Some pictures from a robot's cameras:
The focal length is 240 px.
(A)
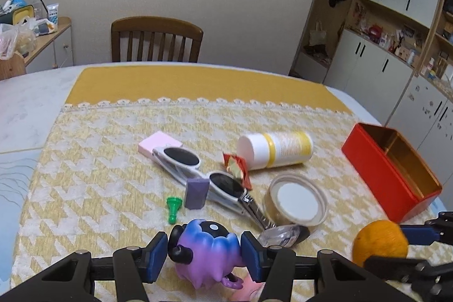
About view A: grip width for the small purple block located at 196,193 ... 2.2 centimeters
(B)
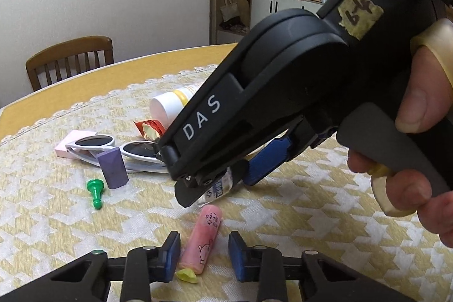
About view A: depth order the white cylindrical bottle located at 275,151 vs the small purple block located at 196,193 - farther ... The white cylindrical bottle
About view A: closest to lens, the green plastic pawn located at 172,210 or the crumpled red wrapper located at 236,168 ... The green plastic pawn
